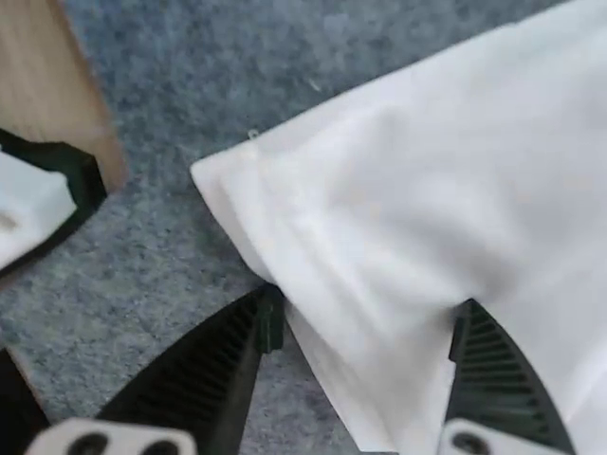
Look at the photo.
1. Straight-line distance, pixel <122, 197> to pixel <565, 134>?
A) 5.6 centimeters B) 10.1 centimeters
B) 10.1 centimeters
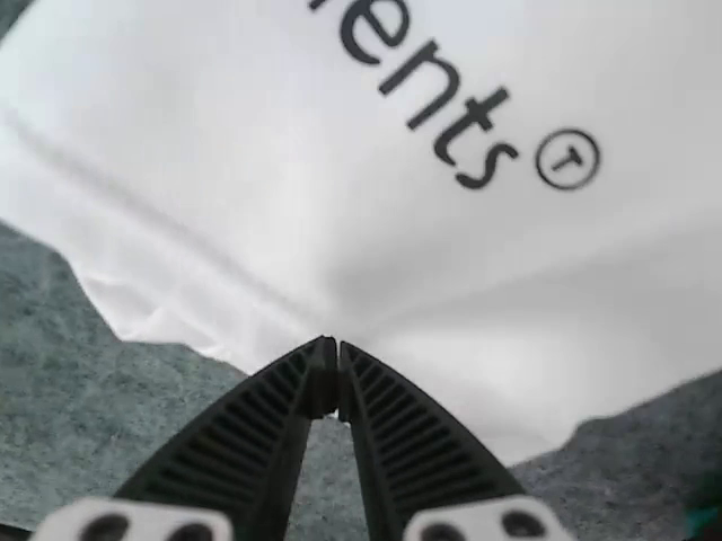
2. Straight-line distance, pixel <146, 139> to pixel <229, 79>?
A) 4.3 centimeters B) 2.7 centimeters
B) 2.7 centimeters
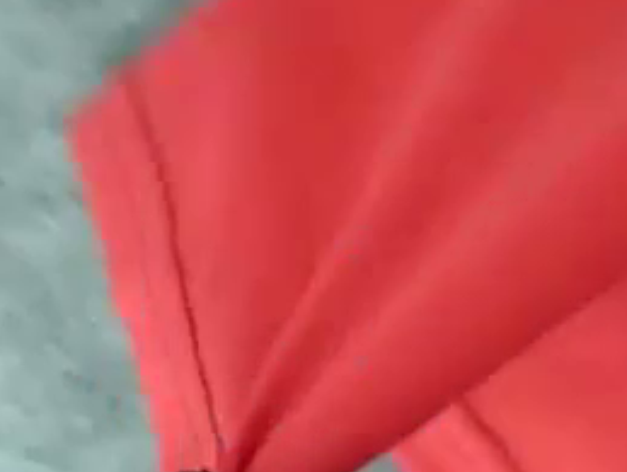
3. Straight-line distance, pixel <352, 71> to pixel <388, 56>?
0.7 centimeters
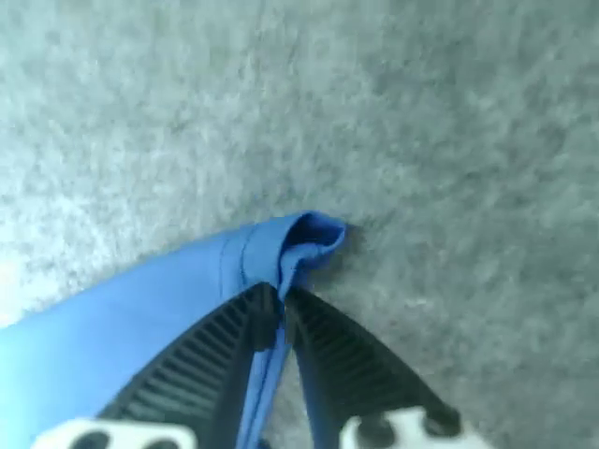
4. Straight-line distance, pixel <561, 230> to pixel <593, 247>?
1.1 centimeters
